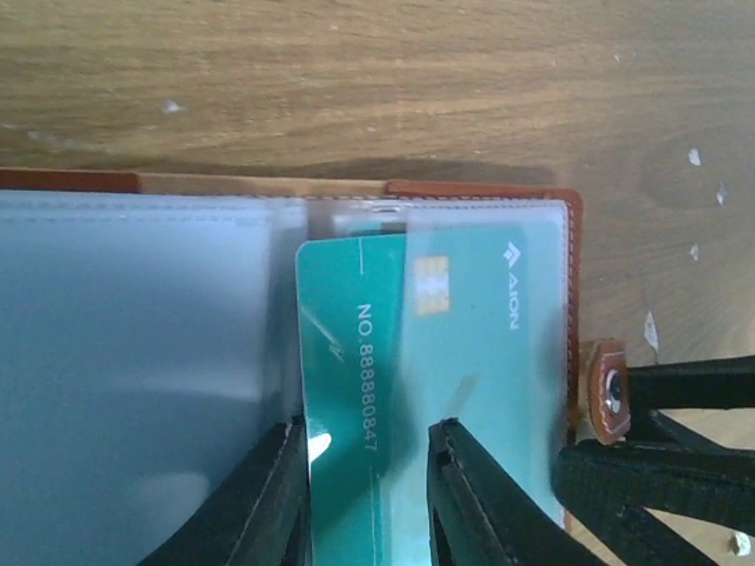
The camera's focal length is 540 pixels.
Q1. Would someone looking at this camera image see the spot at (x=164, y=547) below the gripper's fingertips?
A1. yes

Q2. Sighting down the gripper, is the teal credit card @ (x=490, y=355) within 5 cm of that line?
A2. yes

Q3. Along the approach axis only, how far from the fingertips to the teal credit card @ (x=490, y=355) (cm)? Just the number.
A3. 2.2

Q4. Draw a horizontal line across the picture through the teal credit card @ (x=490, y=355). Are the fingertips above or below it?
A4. below

